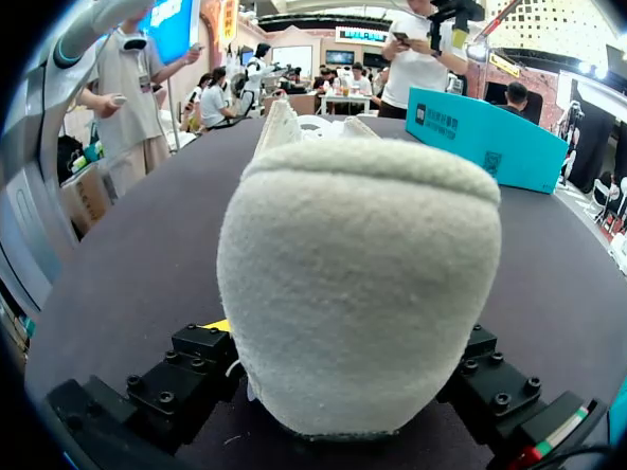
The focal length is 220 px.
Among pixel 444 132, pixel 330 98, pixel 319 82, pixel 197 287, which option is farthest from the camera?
pixel 319 82

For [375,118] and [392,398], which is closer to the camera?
[392,398]

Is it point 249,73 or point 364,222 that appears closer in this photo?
point 364,222

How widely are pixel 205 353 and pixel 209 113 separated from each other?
9.141 ft

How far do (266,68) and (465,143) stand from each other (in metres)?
2.780

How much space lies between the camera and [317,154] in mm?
42

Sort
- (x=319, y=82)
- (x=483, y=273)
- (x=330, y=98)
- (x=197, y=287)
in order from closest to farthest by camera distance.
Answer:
(x=483, y=273) → (x=197, y=287) → (x=330, y=98) → (x=319, y=82)

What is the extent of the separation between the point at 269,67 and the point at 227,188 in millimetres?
2707

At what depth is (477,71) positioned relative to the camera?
3.494 metres

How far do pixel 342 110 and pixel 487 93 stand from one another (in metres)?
4.887

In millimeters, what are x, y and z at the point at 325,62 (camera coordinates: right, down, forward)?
(196, -4561, 4621)

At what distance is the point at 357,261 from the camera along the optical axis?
0.039 meters

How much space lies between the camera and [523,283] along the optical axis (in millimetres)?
135

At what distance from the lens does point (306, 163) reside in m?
0.043

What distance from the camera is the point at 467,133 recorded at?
0.287m

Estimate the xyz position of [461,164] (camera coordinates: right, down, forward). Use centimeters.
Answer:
(3.1, -1.5, 3.8)

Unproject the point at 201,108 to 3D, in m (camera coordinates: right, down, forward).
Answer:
(-1.368, -1.485, 2.101)

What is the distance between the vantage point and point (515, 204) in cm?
24.5

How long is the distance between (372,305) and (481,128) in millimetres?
376

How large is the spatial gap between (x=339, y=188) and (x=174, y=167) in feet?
1.602

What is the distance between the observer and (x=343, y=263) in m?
0.039

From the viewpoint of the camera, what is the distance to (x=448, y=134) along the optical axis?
348mm
